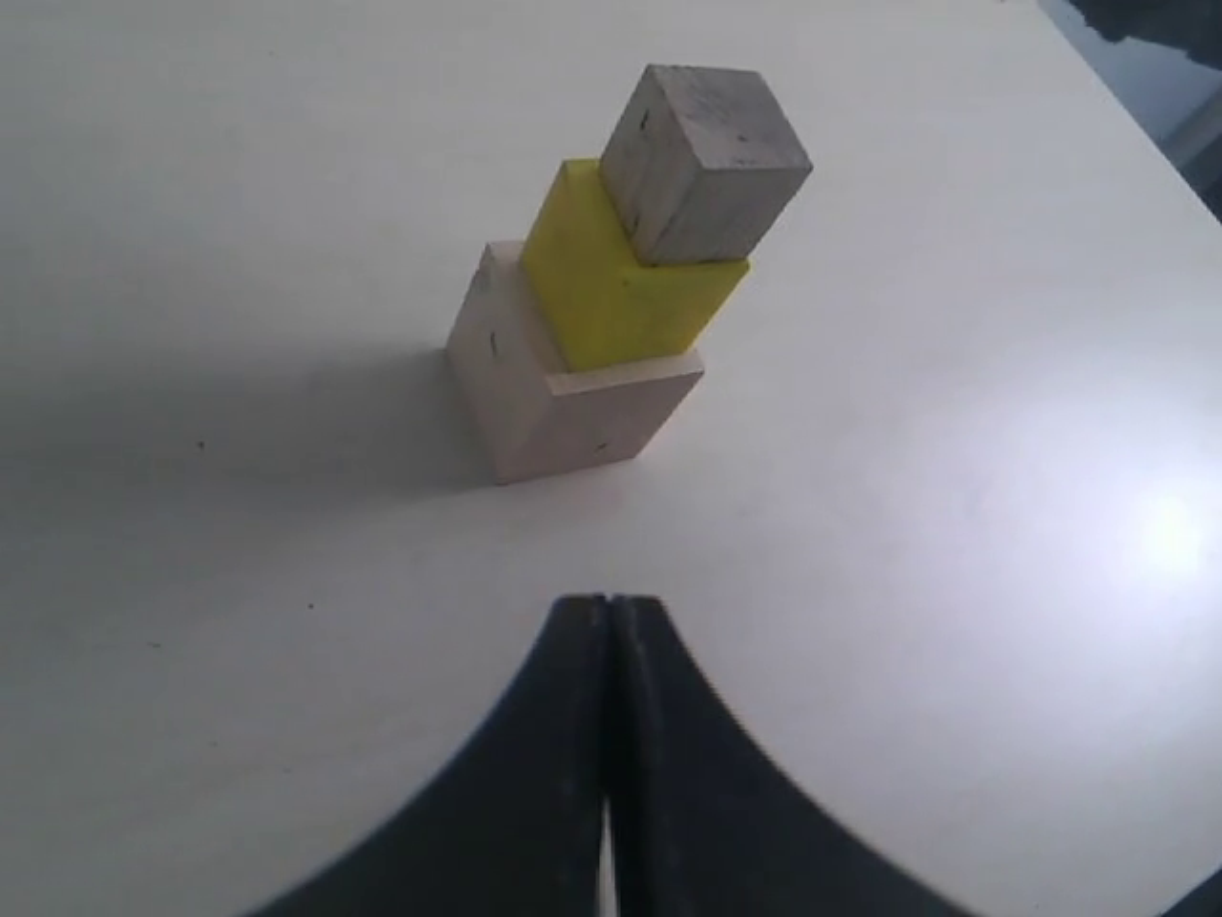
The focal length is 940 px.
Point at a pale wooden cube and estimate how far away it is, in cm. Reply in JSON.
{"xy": [548, 419], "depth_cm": 39.5}
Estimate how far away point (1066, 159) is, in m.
0.822
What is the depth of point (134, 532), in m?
0.367
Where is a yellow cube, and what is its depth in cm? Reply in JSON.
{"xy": [613, 310], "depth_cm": 35.8}
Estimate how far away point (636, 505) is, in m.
0.460
